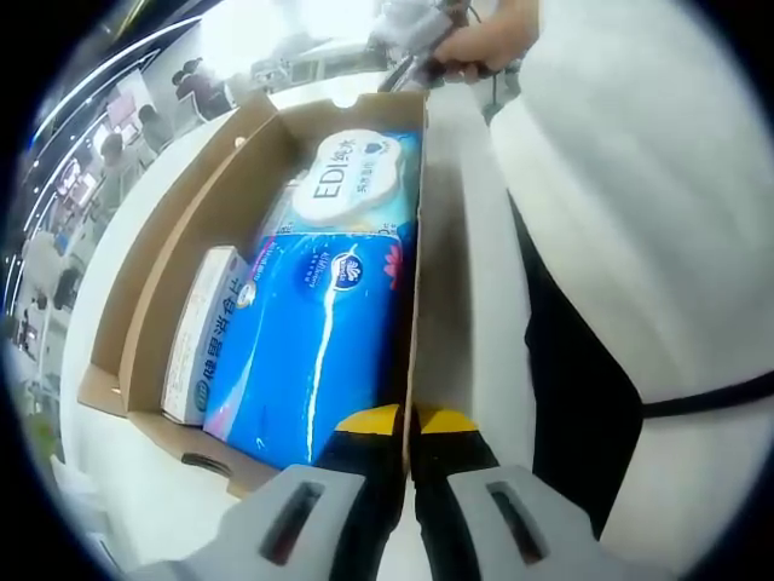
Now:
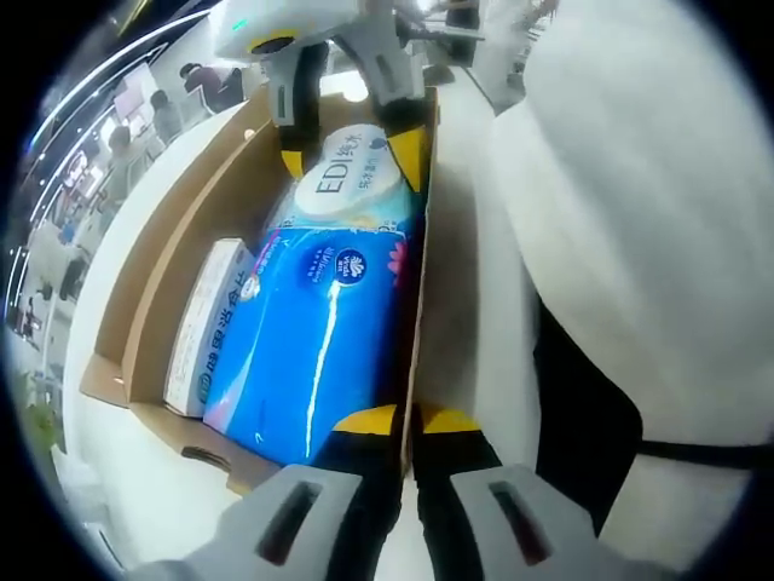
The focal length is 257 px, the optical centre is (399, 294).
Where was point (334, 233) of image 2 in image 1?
[330, 238]
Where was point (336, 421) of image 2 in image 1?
[338, 422]
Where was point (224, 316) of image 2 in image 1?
[219, 323]
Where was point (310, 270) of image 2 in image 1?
[306, 275]
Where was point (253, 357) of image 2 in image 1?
[252, 363]
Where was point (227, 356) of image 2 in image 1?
[226, 363]
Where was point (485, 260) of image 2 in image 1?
[476, 261]
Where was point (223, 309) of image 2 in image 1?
[218, 316]
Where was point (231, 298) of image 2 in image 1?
[226, 305]
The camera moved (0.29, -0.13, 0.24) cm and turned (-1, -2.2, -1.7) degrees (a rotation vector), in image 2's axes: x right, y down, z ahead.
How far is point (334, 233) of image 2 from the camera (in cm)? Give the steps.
Same point in image 1: (330, 238)
Lens distortion: small
With the camera's turn undone = (330, 238) rotated by (1, 2.2, 1.7) degrees = (342, 232)
Shift in x = 342 - 334 = 8 px, too small to triangulate
Estimated depth ≈ 13.9 cm
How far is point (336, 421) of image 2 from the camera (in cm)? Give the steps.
Same point in image 1: (338, 422)
Lens distortion: too large to triangulate
Estimated depth ≈ 9.7 cm
